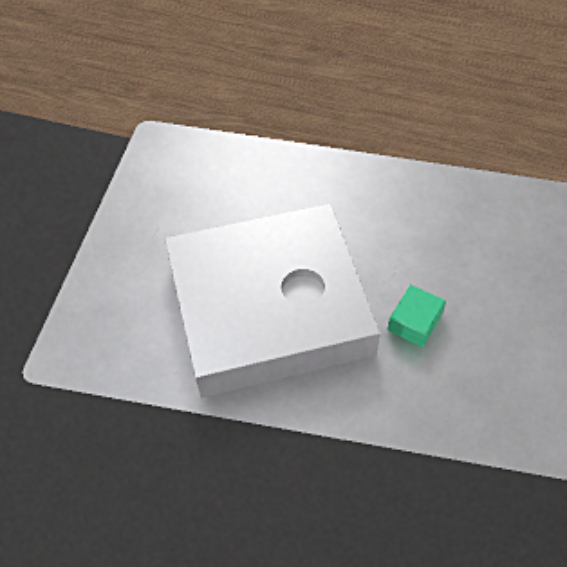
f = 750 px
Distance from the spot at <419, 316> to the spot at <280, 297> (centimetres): 11.8 centimeters
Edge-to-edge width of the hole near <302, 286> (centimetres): 3.7 centimeters
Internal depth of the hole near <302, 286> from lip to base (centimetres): 1.0 centimeters
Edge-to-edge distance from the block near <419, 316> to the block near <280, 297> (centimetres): 1.6 centimeters
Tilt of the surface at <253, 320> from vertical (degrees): 90°
